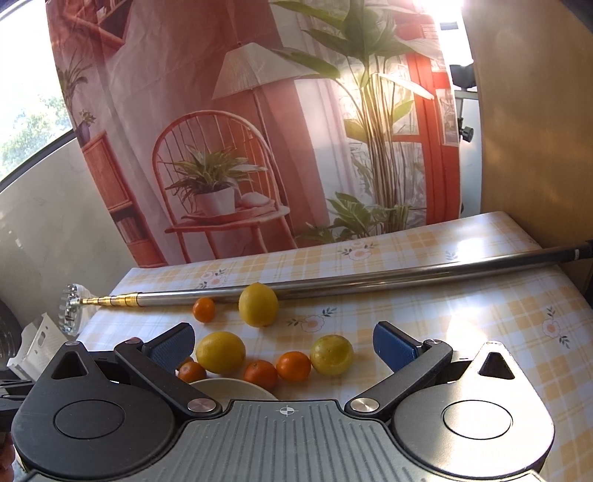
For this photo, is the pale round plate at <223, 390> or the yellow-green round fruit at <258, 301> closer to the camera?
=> the pale round plate
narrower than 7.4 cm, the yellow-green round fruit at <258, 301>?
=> yep
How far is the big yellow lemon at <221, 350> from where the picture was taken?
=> 30.4 cm
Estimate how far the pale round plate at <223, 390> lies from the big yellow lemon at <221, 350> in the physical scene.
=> 4.7 cm
